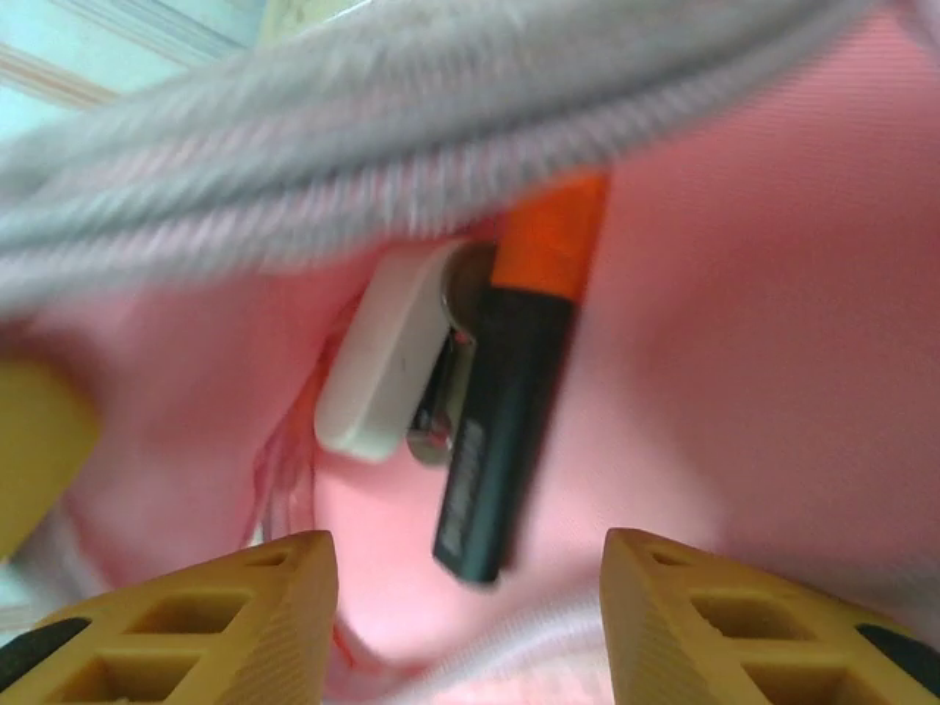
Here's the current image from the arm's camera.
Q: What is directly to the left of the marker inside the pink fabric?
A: A white and metallic object
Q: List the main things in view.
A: Marker, white and metallic object, pink fabric, yellow gripper fingers, blurry yellow shape
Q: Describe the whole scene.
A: A yellow two-fingered gripper is reaching toward the inside of a pink fabric pouch or bag with a greyish edge. Inside lie a black and orange marker and a small white object with shiny metal parts. A blurry yellow shape is at the left edge.
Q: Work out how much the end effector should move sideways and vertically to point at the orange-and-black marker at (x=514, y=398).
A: To face the orange-and-black marker at (x=514, y=398) head-on, the hand should translate 0.3in to the right and 0.2in up.
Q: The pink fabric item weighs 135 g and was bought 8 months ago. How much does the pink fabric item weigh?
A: The pink fabric item weighs 135 g.
